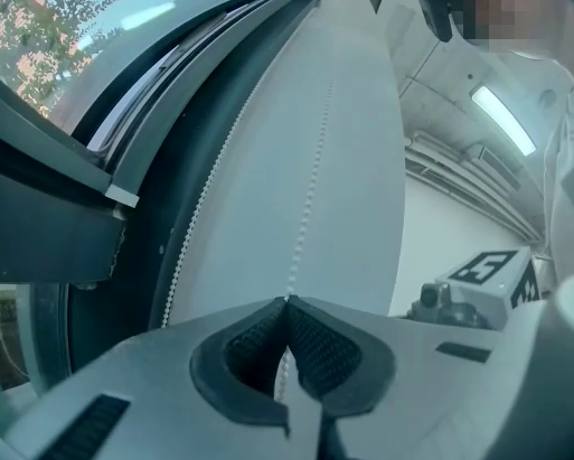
As far as I can tell, pixel (415, 205) is 72.1 in from the camera.
From the camera, pixel (416, 209) is more distant than pixel (340, 166) by 64.6 in.
In camera coordinates, pixel (165, 144) has a depth of 5.3 in.
From where the picture was taken, pixel (171, 152) is about 5.3 in away.
The nearer to the camera, of pixel (253, 119) and pixel (131, 148), is pixel (131, 148).
